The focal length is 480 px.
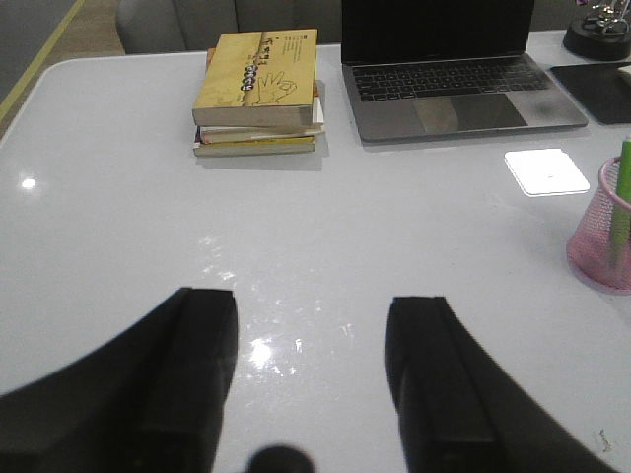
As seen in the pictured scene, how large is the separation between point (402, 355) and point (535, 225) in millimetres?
477

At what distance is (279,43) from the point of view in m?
0.698

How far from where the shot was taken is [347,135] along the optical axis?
2.116 feet

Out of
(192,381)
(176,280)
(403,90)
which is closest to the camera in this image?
(192,381)

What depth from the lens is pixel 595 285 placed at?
18.14 inches

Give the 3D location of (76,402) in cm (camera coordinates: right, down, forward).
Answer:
(-3.4, 2.6, 6.9)

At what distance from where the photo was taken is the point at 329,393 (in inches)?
15.26

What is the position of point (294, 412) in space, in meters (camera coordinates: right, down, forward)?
(-0.017, 0.154, 0.378)

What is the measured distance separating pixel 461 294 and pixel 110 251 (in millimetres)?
353

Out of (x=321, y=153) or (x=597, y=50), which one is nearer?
(x=321, y=153)

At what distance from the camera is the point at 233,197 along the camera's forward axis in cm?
56.0

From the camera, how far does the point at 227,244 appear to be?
50.5 centimetres

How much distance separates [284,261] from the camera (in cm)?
48.7

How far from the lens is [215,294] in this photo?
0.370 feet

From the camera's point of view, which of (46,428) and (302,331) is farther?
(302,331)

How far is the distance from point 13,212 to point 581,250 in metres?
0.597

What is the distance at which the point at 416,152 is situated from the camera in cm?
61.5

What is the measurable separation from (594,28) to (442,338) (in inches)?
34.65

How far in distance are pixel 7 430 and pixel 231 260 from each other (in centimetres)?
43.1

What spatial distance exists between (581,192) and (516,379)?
0.877 feet

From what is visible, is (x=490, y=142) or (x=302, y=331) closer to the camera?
(x=302, y=331)

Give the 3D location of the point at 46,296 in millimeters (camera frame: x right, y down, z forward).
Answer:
(-255, 77, 461)

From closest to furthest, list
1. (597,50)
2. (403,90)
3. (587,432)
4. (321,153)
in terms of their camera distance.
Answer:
(587,432) < (321,153) < (403,90) < (597,50)
